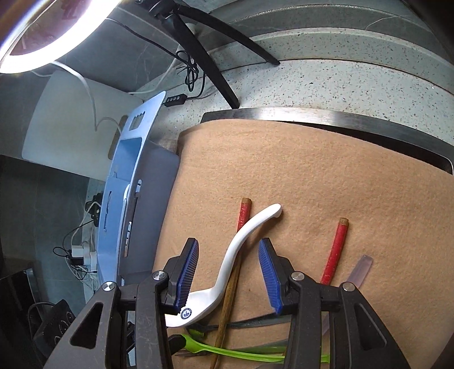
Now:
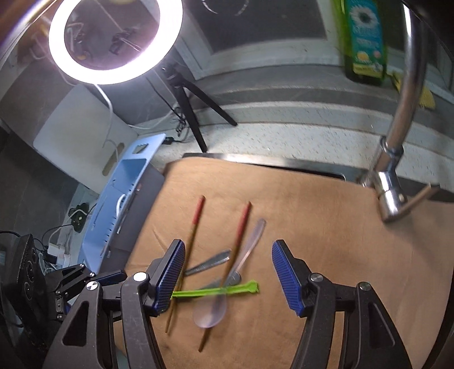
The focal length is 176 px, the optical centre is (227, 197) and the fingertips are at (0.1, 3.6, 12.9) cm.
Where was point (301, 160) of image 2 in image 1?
[397, 124]
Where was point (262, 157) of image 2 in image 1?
[336, 114]
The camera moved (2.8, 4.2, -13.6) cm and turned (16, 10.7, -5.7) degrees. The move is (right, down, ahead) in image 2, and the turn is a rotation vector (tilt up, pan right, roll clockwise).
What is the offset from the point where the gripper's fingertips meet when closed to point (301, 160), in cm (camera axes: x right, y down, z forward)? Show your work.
Same point in image 1: (397, 124)
Lens distortion: too large to triangulate
Depth ≈ 28.1 cm
Right of the camera ≈ 12.7 cm
Down from the camera ≈ -6.4 cm
Offset = (right, down, depth) − fingertips = (12.7, -6.4, 28.1) − (0.1, 3.6, 12.9) = (12.6, -10.0, 15.2) cm
Would closing now pinch that exact spot? no
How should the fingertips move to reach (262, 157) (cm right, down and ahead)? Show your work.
Same point in image 1: (336, 114)
Lens distortion: too large to triangulate
Depth ≈ 31.6 cm
Right of the camera ≈ 6.4 cm
Down from the camera ≈ -7.4 cm
Offset = (right, down, depth) − fingertips = (6.4, -7.4, 31.6) − (0.1, 3.6, 12.9) = (6.3, -11.0, 18.7) cm
Would closing now pinch that exact spot? no
